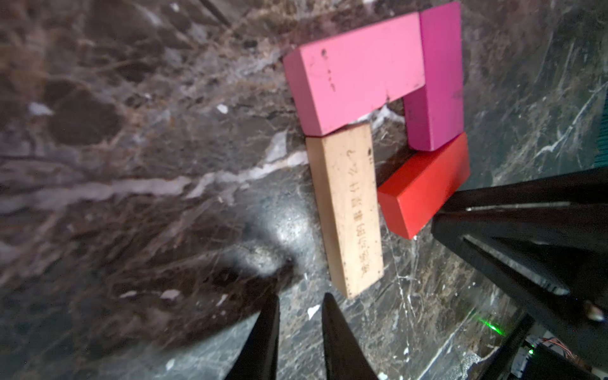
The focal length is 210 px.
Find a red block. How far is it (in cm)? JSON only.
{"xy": [424, 187], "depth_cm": 11.3}
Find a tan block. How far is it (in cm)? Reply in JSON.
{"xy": [349, 211], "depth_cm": 9.3}
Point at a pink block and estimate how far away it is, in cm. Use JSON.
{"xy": [358, 69], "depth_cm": 8.1}
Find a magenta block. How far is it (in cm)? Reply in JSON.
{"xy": [438, 82], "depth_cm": 10.4}
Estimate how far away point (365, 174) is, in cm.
9.4
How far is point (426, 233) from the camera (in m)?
0.150
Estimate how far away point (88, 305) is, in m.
0.069
